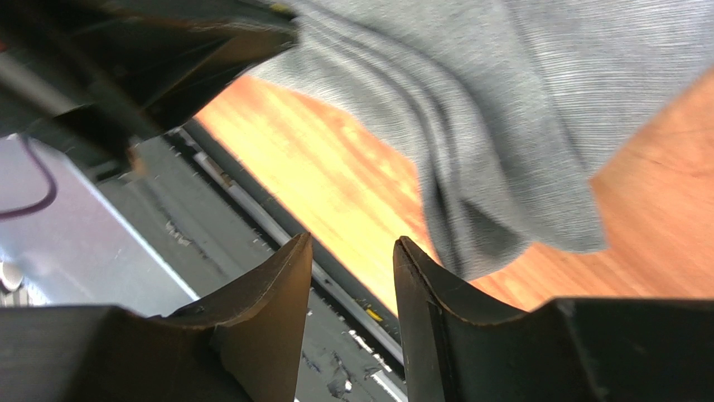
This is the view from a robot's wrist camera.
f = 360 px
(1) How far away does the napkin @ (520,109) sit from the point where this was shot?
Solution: 0.147 m
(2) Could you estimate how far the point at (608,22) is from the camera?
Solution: 0.126 m
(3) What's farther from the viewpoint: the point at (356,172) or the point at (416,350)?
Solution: the point at (356,172)
